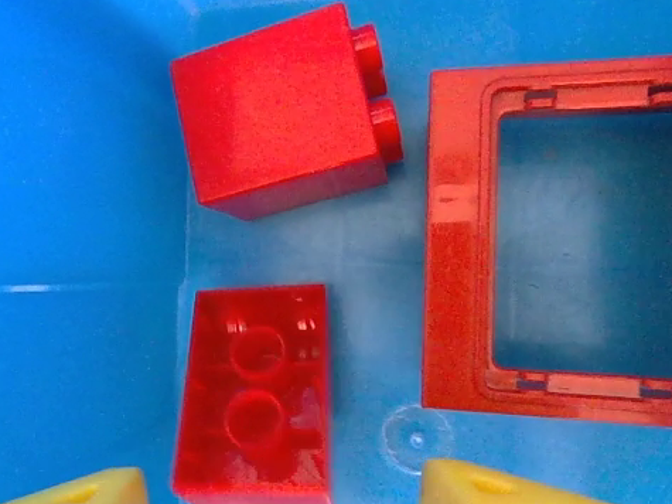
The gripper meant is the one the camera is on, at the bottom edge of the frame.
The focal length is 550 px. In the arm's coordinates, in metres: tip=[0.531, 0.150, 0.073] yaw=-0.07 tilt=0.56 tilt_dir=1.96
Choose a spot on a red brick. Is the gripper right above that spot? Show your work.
Red brick: at (253, 399)
Where the gripper would land: (308, 457)
Error right in the picture ≈ -0.012 m
Error up in the picture ≈ 0.010 m
Picture right, in the arm's axes = (cos(yaw), sin(yaw)) = (cos(-0.07), sin(-0.07)) = (0.998, -0.070)
Picture up, in the arm's axes = (-sin(yaw), cos(yaw)) = (0.070, 0.998)
Move = error right × picture right + error up × picture up = -0.012 × (0.998, -0.070) + 0.010 × (0.070, 0.998) = (-0.011, 0.011) m
Goal = tip + move = (0.531, 0.150) + (-0.011, 0.011) = (0.520, 0.161) m
Length of the move = √((-0.011)² + 0.011²) = 0.016 m
Lined up (within 0.02 m)? 0.016 < 0.02, so yes
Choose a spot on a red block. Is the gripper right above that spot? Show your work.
Red block: at (282, 109)
Where the gripper would land: (308, 457)
Error right in the picture ≈ -0.002 m
Error up in the picture ≈ 0.070 m
Picture right, in the arm's axes = (cos(yaw), sin(yaw)) = (cos(-0.07), sin(-0.07)) = (0.998, -0.070)
Picture up, in the arm's axes = (-sin(yaw), cos(yaw)) = (0.070, 0.998)
Move = error right × picture right + error up × picture up = -0.002 × (0.998, -0.070) + 0.070 × (0.070, 0.998) = (0.003, 0.070) m
Goal = tip + move = (0.531, 0.150) + (0.003, 0.070) = (0.534, 0.220) m
Length of the move = √(0.003² + 0.070²) = 0.070 m
Lined up (within 0.02 m)? 0.070 ≥ 0.02, so no
